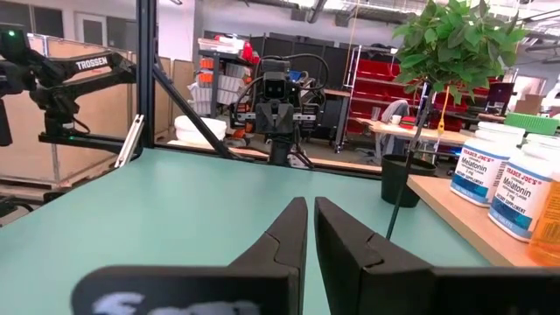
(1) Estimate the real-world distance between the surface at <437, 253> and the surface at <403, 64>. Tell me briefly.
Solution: 36.3 cm
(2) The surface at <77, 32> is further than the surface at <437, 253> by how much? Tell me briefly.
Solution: 330.8 cm behind.
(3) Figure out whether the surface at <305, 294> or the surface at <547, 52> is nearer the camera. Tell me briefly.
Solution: the surface at <305, 294>
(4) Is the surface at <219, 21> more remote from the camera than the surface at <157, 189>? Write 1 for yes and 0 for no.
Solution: 1
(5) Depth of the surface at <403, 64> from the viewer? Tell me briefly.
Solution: About 56.7 cm from the camera.
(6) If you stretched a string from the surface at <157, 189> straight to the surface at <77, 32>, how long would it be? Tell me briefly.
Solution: About 445.6 cm apart.
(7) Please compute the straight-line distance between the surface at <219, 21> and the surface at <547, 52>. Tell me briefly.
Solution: They're about 478.9 cm apart.
